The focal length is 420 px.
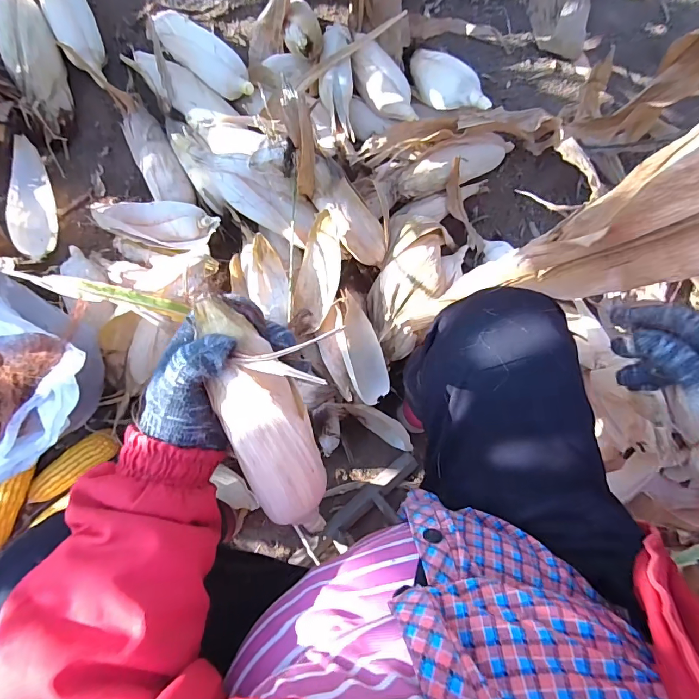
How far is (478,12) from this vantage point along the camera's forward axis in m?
0.843

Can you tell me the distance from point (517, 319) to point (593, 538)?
196mm

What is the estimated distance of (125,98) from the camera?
2.358ft

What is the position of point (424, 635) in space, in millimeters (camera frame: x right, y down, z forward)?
(41, 156, 228)

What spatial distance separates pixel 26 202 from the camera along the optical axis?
714 millimetres

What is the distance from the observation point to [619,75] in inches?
33.28

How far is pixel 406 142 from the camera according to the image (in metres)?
0.658

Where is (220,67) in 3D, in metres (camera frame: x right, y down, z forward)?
(-0.206, -0.452, 0.668)

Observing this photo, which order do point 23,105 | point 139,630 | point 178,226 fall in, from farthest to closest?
1. point 23,105
2. point 178,226
3. point 139,630

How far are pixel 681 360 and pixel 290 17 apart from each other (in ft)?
2.425

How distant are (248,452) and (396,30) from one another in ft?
2.596

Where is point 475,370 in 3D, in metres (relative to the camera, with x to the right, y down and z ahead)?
(0.110, 0.019, 0.361)

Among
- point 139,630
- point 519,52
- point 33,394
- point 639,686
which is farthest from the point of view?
point 519,52

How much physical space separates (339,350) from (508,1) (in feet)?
2.707

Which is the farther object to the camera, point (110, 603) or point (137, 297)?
point (137, 297)

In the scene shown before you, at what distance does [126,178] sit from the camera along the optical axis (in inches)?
28.85

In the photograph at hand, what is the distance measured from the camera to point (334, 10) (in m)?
0.816

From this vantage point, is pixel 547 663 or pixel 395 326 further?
pixel 395 326

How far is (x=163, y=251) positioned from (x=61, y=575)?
491 millimetres

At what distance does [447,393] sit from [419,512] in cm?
10.9

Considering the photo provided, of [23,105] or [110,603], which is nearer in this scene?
[110,603]

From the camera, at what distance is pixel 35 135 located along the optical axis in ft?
2.325

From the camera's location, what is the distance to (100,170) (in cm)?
72.4
